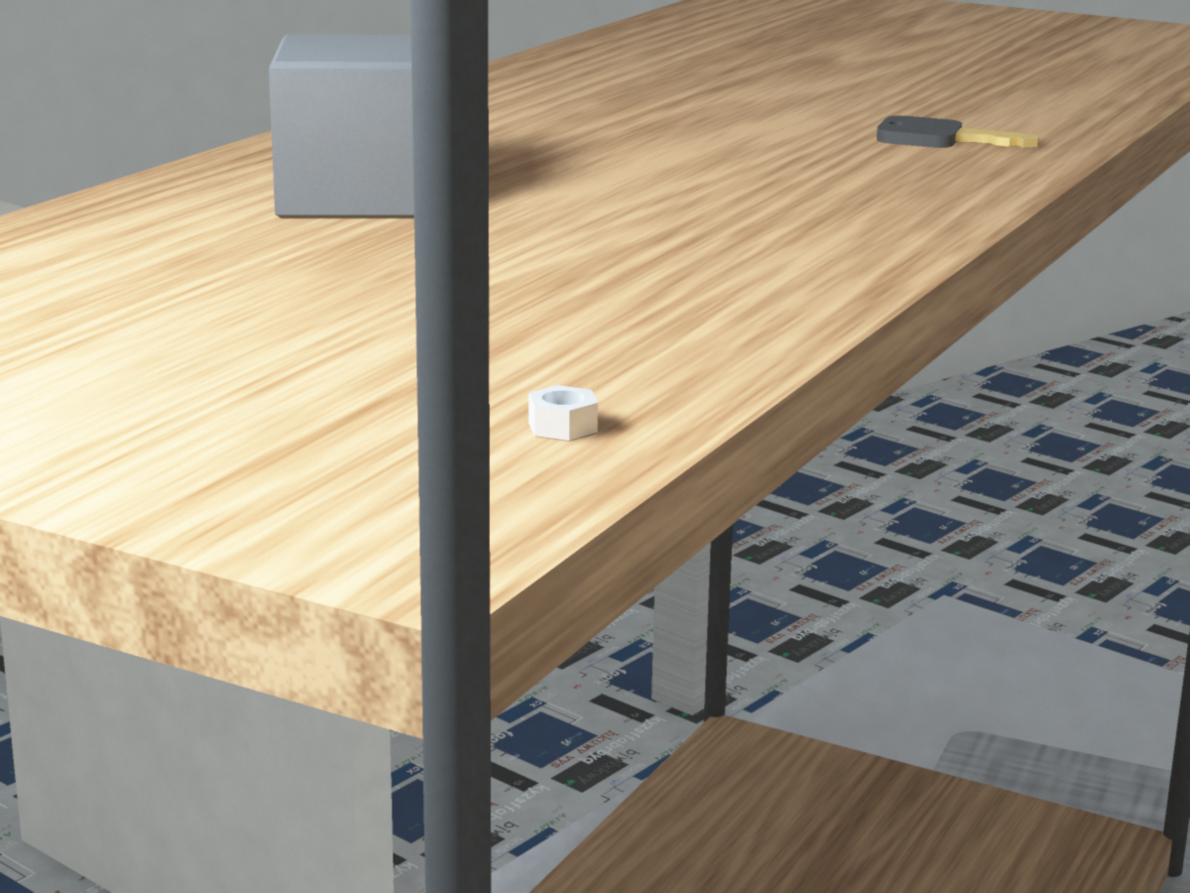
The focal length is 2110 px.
camera depth of the nut located at <562, 413> (mm): 313
camera depth of the surface at <709, 494> (mm): 314
camera depth of the cube located at <342, 126> (mm): 422
camera depth of the surface at <53, 478> (mm): 298
